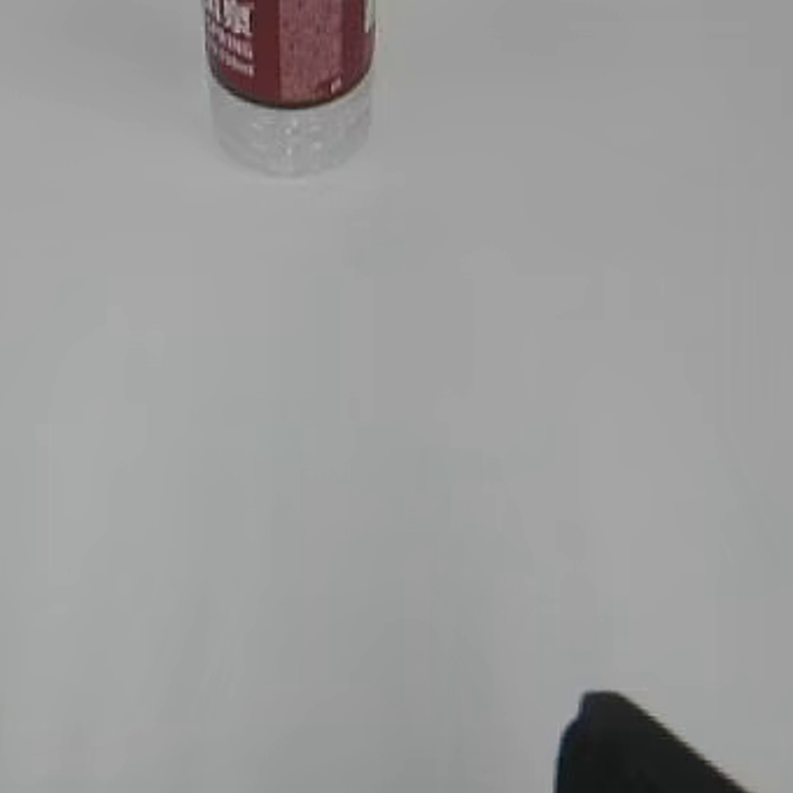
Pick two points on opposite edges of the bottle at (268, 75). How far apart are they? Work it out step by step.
Actual size ≈ 5.9 cm
Endpoints: (211, 75), (369, 75)
Size in pixels = 369 − 211 = 158 px
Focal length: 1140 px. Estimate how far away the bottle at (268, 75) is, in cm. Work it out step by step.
Distance from the camera = focal length × actual size ÷ size in pixels = 1140 × 5.9 ÷ 158 = 42.6 cm
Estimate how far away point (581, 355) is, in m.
0.402
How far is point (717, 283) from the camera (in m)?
0.416
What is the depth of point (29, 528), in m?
0.372
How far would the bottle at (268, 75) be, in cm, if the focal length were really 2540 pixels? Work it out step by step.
Distance from the camera = focal length × actual size ÷ size in pixels = 2540 × 5.9 ÷ 158 = 94.8 cm
